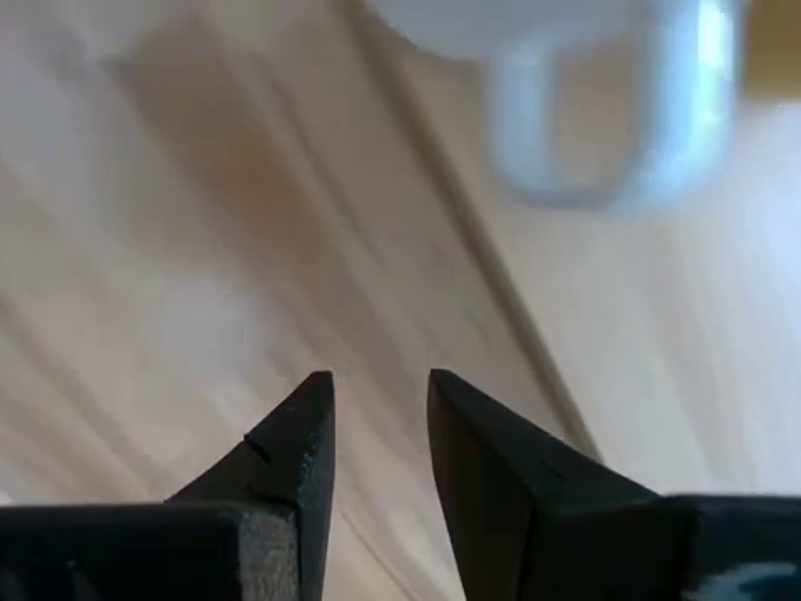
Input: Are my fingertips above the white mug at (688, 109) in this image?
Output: no
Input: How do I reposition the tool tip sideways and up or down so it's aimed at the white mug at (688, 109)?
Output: right 5.4 cm, then up 5.4 cm
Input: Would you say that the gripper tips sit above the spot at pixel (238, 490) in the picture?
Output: yes
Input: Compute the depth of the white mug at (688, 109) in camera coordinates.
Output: 9.7 cm
